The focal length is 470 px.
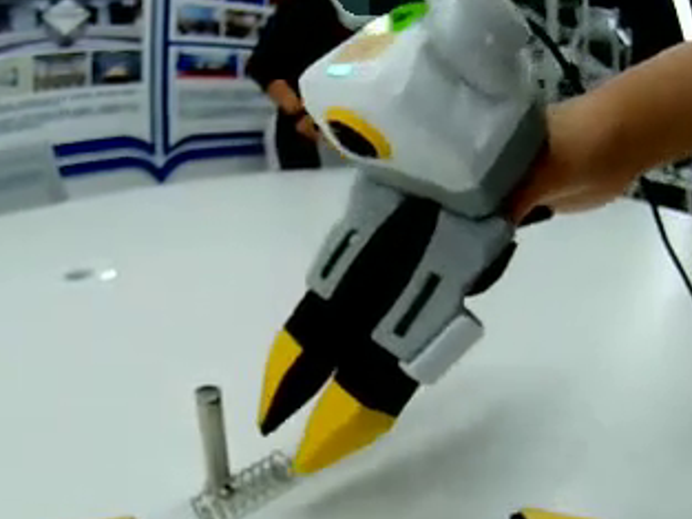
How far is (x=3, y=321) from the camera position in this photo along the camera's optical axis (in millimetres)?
355

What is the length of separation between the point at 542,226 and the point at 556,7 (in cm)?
168.6

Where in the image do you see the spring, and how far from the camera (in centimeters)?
[242, 489], 20.1 centimeters

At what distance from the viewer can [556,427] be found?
0.849 ft

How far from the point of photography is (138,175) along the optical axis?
2.170 meters

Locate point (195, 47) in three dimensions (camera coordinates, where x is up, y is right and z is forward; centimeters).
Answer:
(112.6, -76.2, 218.5)

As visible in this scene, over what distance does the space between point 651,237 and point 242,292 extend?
851 mm

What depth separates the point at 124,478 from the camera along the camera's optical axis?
200 mm

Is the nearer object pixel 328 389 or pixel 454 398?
pixel 328 389

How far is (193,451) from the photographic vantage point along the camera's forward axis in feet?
0.745

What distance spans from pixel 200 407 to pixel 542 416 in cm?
21.1

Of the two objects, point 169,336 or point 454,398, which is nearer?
point 454,398

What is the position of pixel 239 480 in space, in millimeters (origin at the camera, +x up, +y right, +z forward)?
(-108, -51, 207)

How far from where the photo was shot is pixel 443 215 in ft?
0.586

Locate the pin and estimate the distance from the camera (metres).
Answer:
[211, 425], 0.185 metres

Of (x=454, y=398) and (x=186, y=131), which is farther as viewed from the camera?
(x=186, y=131)

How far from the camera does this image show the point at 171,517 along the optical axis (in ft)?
0.593

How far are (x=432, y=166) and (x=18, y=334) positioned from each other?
37.4 cm

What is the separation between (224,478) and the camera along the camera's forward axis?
0.197 m
